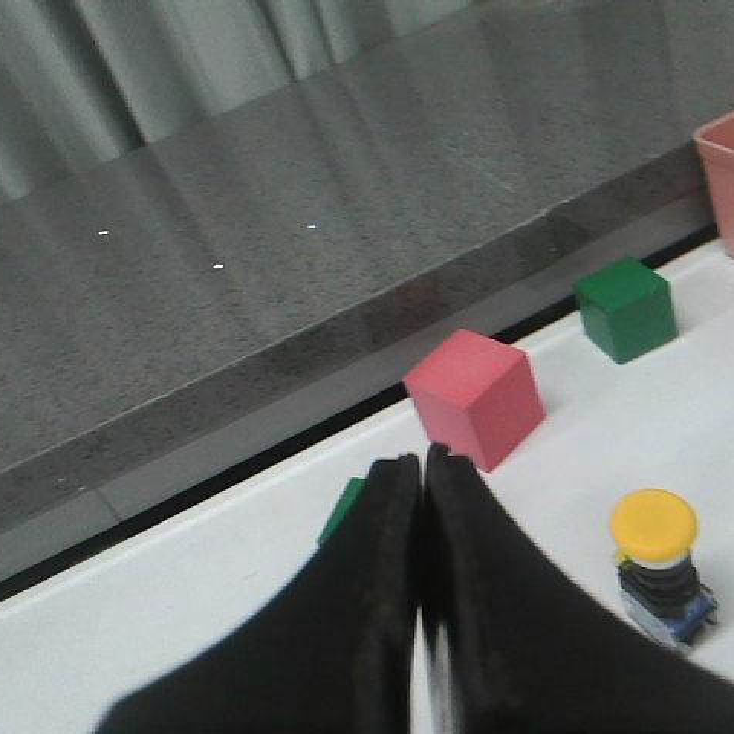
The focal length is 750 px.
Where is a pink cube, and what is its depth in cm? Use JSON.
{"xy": [474, 390], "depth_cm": 46.4}
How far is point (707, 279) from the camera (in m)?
0.578
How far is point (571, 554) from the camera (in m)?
0.425
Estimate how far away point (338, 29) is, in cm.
104.0
